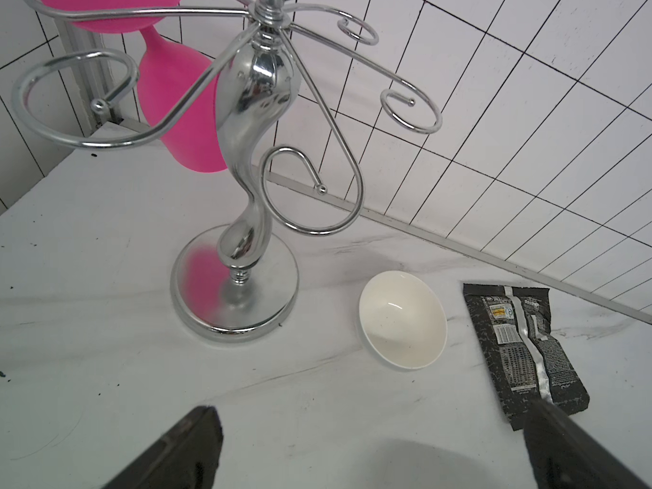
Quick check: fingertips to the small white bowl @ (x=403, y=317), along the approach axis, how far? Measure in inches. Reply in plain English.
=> To be level with the small white bowl @ (x=403, y=317), the gripper must still advance 11 inches.
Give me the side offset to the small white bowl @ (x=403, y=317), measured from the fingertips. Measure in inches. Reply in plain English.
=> Lining my fingers up with the small white bowl @ (x=403, y=317) takes a sideways move of 2 inches to the right.
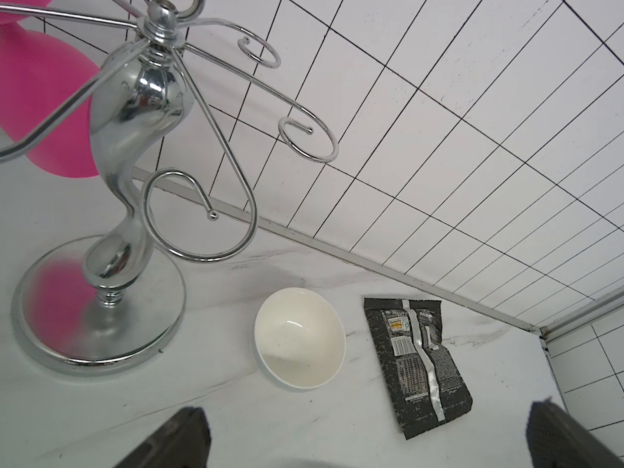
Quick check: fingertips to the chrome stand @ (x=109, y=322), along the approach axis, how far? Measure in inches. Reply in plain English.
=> To be level with the chrome stand @ (x=109, y=322), the gripper must still advance 8 inches.
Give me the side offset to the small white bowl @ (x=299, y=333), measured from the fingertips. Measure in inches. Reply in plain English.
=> Lining my fingers up with the small white bowl @ (x=299, y=333) takes a sideways move of 3 inches to the left.
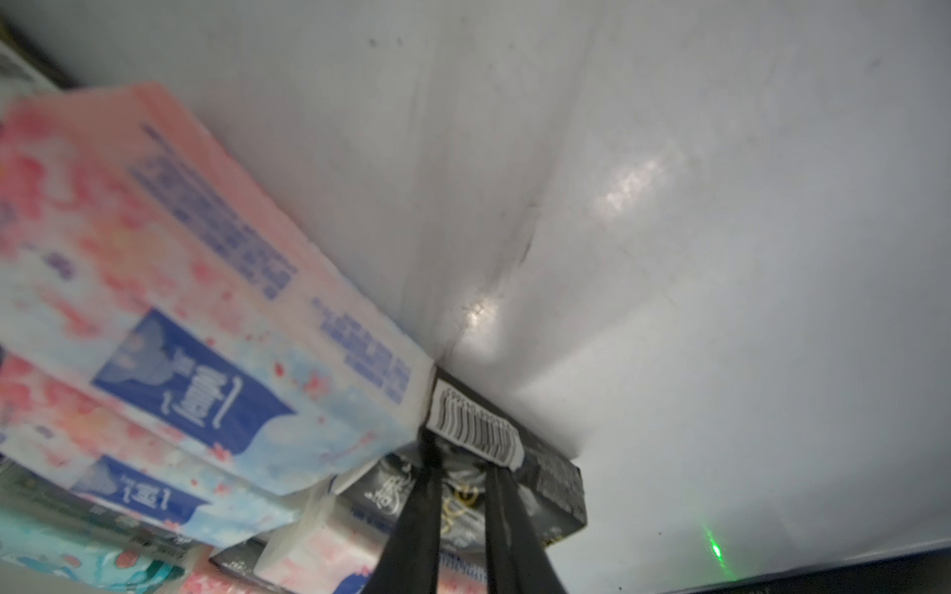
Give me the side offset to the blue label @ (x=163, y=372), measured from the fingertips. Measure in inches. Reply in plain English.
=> Lining my fingers up with the blue label @ (x=163, y=372) takes a sideways move of 2 inches to the left.
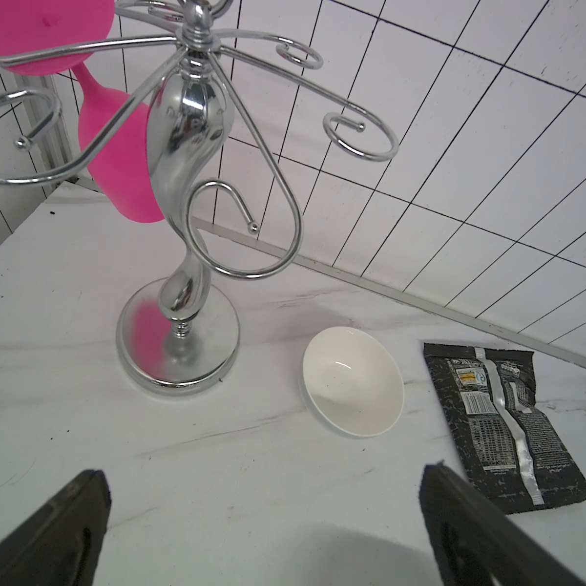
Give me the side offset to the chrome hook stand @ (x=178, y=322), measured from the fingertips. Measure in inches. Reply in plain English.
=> Lining my fingers up with the chrome hook stand @ (x=178, y=322) takes a sideways move of 3 inches to the left.
